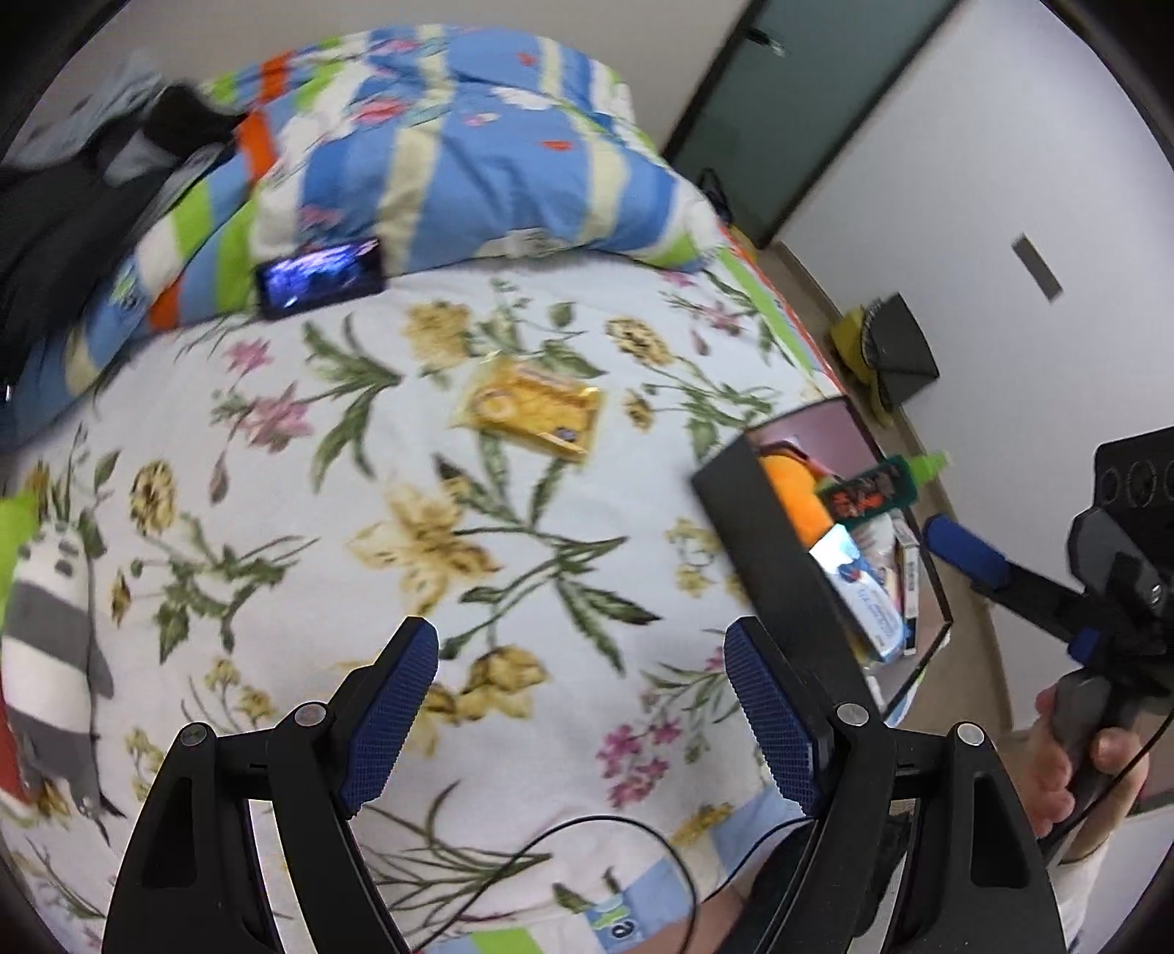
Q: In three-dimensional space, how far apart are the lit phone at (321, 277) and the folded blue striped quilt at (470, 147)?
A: 22.3 cm
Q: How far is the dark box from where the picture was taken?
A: The dark box sits about 40.8 cm away.
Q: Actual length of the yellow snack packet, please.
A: It's 14.2 cm long.
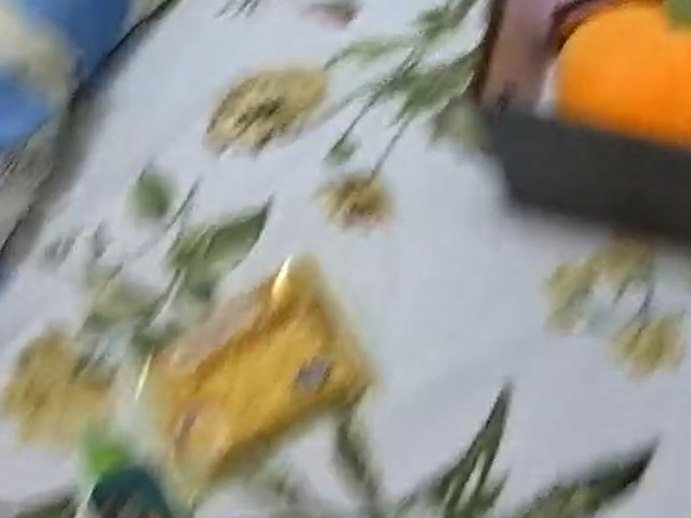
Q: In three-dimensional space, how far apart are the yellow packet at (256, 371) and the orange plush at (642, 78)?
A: 27.1 cm
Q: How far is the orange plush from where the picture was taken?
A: The orange plush sits about 31.2 cm away.
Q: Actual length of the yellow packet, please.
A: It's 13.8 cm long.
